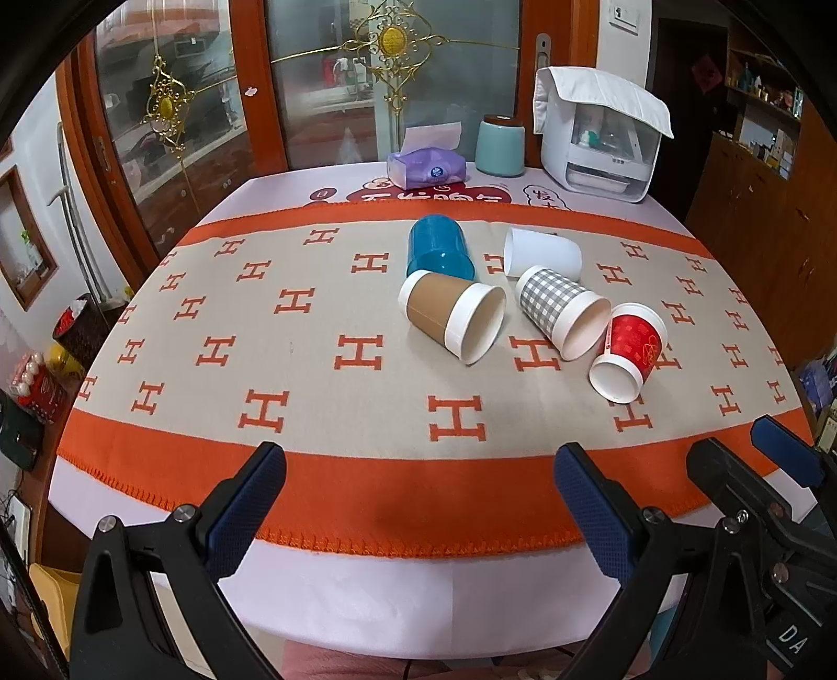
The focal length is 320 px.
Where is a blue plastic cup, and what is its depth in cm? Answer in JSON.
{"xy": [438, 254], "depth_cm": 31.9}
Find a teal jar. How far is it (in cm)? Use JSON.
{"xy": [500, 147], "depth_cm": 56.0}
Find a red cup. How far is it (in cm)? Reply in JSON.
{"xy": [628, 359], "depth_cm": 23.0}
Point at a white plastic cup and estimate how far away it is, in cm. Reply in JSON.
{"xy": [542, 254], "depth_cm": 33.5}
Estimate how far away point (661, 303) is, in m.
0.354
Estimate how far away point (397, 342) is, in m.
0.316
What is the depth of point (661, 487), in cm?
20.6
